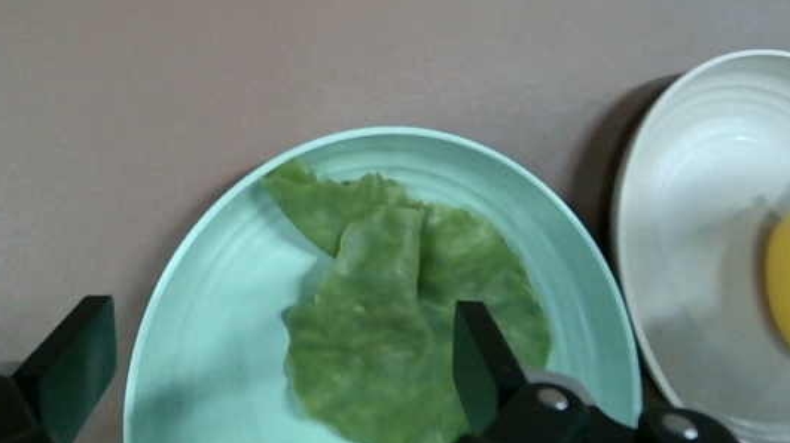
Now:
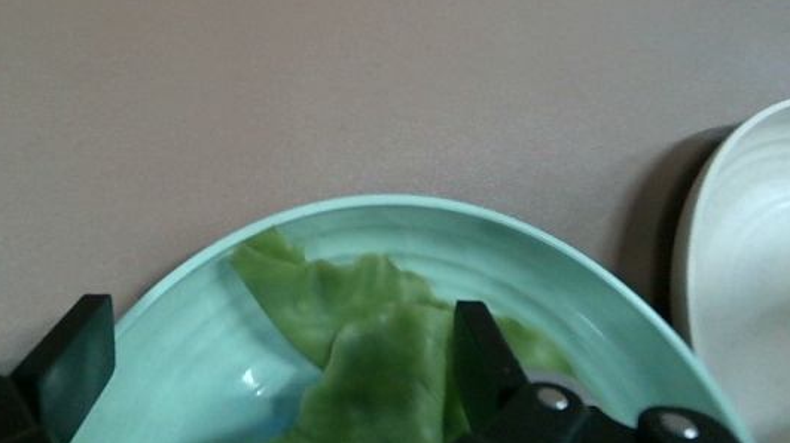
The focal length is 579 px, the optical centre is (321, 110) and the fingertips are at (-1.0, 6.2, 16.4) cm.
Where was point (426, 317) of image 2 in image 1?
[406, 215]
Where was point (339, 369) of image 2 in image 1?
[344, 258]
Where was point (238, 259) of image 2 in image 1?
[268, 180]
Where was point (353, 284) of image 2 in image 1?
[354, 197]
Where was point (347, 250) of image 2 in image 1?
[350, 165]
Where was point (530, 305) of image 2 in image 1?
[483, 202]
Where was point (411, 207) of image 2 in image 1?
[405, 135]
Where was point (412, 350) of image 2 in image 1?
[397, 239]
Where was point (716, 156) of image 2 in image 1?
[658, 102]
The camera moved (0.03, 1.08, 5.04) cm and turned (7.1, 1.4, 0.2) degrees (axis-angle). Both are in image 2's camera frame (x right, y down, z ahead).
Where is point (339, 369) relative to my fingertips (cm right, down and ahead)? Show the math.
Same point in image 1: (344, 258)
Lens distortion: small
Without the rotation = (344, 258) rotated by (-7.1, -1.4, -0.2) degrees = (331, 337)
Shift in y = 337 - 369 = -32 px
Pixels from centre = 337 - 110 = 227 px
Depth = (focal length * move down - pixels from centre * move ahead) / shift = (579 * 1.08 - 227 * 5.04) / (-32) = (625.32 - 1144.08) / (-32) = -518.76 / (-32) = 16.2 cm
Right of the camera = (x - centre x) * depth / focal length = (339 - 321) * 16.2 / 579 = 0.5 cm
Down from the camera = (y - centre y) * depth / focal length = (369 - 110) * 16.2 / 579 = 7.2 cm
From the fingertips = (right, down, depth) - fingertips = (0.5, 7.2, 16.2) - (-1.0, 6.2, 16.4) = (1.5, 1.0, -0.2) cm
Between the fingers? maybe
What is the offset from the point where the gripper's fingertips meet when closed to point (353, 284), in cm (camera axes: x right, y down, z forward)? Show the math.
Same point in image 1: (354, 197)
Lens distortion: small, but there's too little parallax to triangulate reliably
Estimated depth ~ 16.3 cm
Right of the camera = (x - centre x) * depth / focal length = (353 - 321) * 16.3 / 579 = 0.9 cm
Down from the camera = (y - centre y) * depth / focal length = (284 - 110) * 16.3 / 579 = 4.9 cm
From the fingertips = (right, down, depth) - fingertips = (0.9, 4.9, 16.3) - (-1.0, 6.2, 16.4) = (1.9, -1.3, -0.1) cm
Between the fingers? maybe
